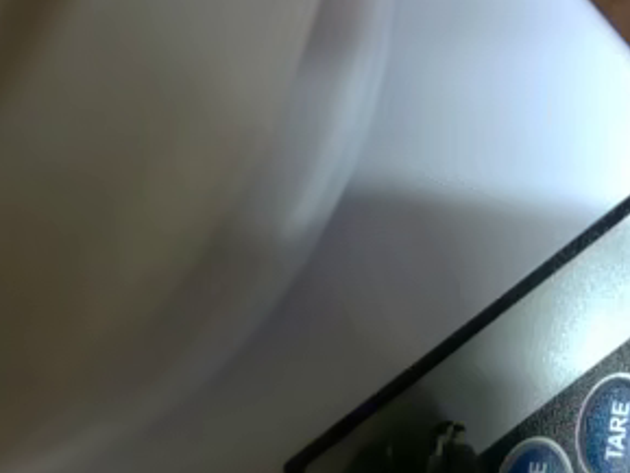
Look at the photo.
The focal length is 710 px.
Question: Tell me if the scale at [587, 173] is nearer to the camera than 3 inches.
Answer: No

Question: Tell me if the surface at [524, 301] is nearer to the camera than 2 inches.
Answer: No

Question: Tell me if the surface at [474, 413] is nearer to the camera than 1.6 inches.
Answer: No

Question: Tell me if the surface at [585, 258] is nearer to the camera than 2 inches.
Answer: No

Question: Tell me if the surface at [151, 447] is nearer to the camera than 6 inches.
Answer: Yes

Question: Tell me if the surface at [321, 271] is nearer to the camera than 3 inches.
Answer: No

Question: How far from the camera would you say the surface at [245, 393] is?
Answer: 3.9 inches

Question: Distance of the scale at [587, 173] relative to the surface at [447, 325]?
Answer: 1.1 inches

